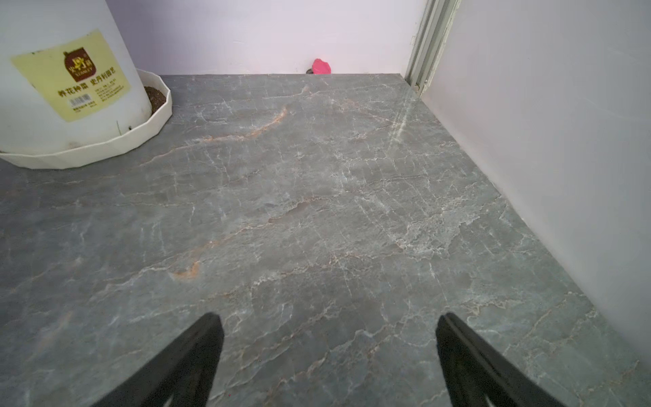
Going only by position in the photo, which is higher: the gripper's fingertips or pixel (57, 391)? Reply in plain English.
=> The gripper's fingertips are higher in the photo.
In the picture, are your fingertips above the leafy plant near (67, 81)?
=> No.
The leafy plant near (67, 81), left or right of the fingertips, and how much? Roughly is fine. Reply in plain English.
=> 8 inches left.
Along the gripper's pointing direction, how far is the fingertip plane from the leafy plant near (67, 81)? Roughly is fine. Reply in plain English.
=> Approximately 5 inches.
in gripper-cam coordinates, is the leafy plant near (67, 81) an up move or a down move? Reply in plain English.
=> That's a move up.
